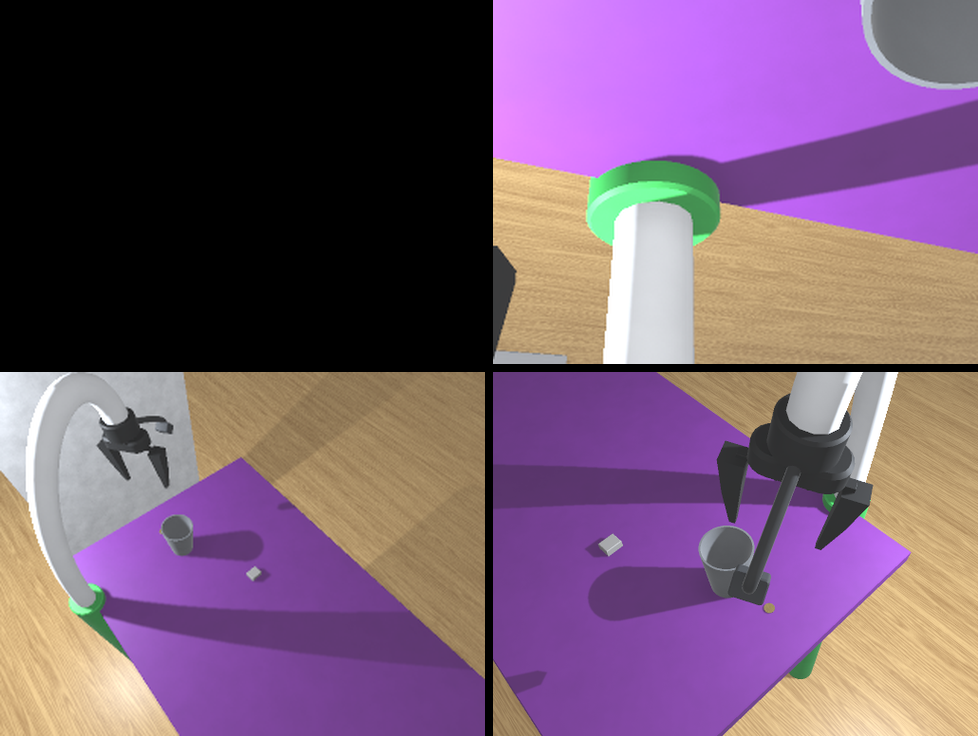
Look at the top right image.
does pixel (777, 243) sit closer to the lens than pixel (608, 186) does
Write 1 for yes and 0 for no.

0

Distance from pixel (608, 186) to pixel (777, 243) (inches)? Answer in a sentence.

As the crow flies, pixel (777, 243) to pixel (608, 186) is 73.2 inches.

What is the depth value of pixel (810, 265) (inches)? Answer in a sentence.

Pixel (810, 265) is at a depth of 95.3 inches.

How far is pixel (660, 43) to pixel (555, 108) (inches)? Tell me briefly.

Straight-line distance, pixel (660, 43) to pixel (555, 108): 3.2 inches.

